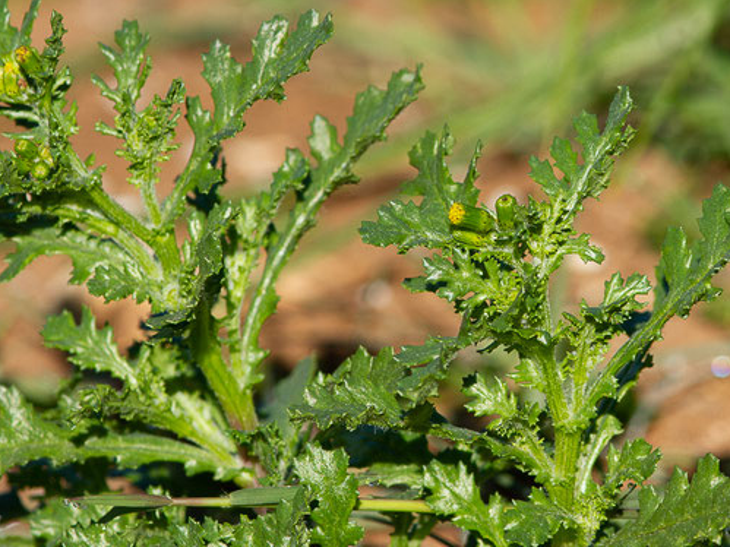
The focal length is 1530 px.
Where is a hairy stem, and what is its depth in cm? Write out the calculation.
Position in the image: (220, 372)
Opposite edges: (196, 309), (246, 430)
Span in pixels = sqrt((246 - 196)^2 + (430 - 309)^2) = 131 px
True span: about 2.5 cm
Depth = focal length * true span / span in pixels = 1530 * 2.5 / 131 = 29.2 cm
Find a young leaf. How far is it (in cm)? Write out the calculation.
Position in the image: (329, 179)
Opposite edges: (242, 348), (400, 70)
Span in pixels = sqrt((400 - 242)^2 + (348 - 70)^2) = 320 px
True span: about 6.4 cm
Depth = focal length * true span / span in pixels = 1530 * 6.4 / 320 = 30.6 cm
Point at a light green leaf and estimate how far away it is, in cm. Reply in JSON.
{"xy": [710, 253], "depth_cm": 27.4}
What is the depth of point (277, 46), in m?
0.29
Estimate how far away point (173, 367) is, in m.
0.30
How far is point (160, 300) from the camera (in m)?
0.28
